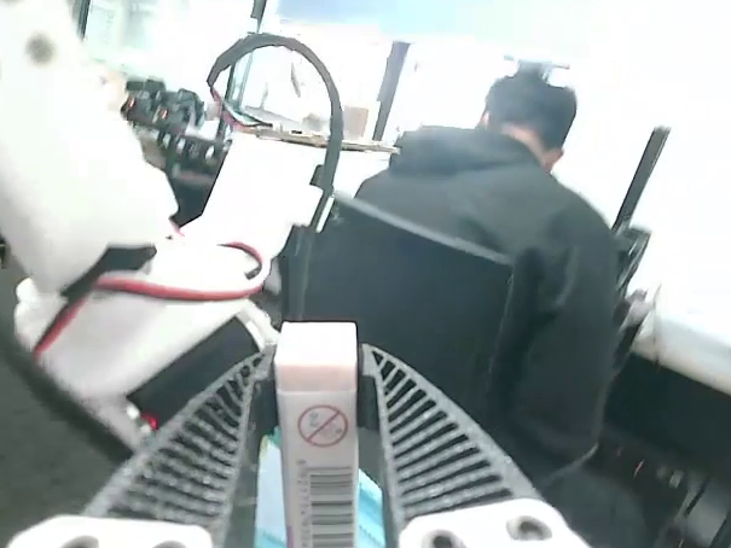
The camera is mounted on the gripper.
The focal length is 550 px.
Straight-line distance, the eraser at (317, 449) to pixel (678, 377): 4.0 feet.
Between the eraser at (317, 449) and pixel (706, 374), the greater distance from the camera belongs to pixel (706, 374).
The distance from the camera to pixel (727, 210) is 5.6 feet.
